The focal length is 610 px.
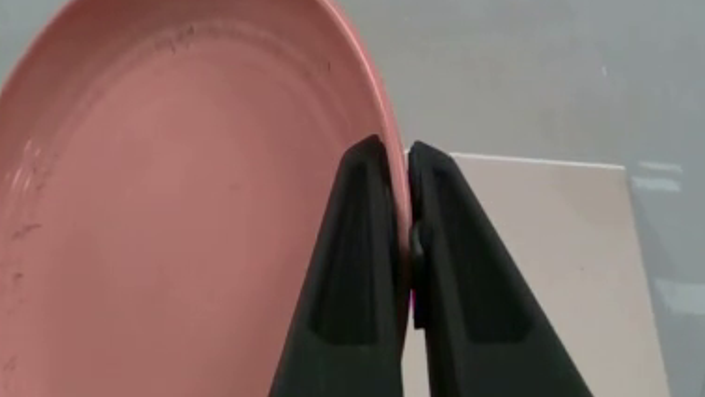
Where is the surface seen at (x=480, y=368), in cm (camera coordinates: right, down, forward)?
(1.5, 2.0, 7.3)

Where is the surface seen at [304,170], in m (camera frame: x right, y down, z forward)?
(-0.011, -0.006, 0.136)

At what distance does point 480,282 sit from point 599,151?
729 mm

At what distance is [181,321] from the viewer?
0.501ft

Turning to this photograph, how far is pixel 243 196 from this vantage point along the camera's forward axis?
0.146 meters

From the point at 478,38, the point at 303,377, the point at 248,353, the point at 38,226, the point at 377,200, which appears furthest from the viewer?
the point at 478,38

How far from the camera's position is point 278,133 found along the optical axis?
14.1 cm

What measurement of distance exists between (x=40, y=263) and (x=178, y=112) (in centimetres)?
6.2

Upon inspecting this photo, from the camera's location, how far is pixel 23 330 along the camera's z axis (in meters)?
0.172

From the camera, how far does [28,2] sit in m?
0.912

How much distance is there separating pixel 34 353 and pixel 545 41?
64.7cm

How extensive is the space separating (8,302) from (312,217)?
101 millimetres

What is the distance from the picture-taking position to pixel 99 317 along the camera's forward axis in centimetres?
16.5

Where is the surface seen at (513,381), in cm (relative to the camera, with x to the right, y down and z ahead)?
(1.9, 2.1, 7.1)

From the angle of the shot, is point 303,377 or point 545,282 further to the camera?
point 545,282

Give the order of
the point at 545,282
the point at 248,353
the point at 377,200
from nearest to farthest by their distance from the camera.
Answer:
1. the point at 377,200
2. the point at 248,353
3. the point at 545,282

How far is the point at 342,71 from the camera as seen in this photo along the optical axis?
0.126 metres

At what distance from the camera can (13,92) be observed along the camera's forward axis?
6.60 inches

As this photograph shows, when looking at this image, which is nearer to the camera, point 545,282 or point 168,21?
point 168,21

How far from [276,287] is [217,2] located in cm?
7.0

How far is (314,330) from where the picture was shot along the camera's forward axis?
0.078 metres

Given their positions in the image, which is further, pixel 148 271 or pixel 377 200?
pixel 148 271

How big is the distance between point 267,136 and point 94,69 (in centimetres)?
6.0
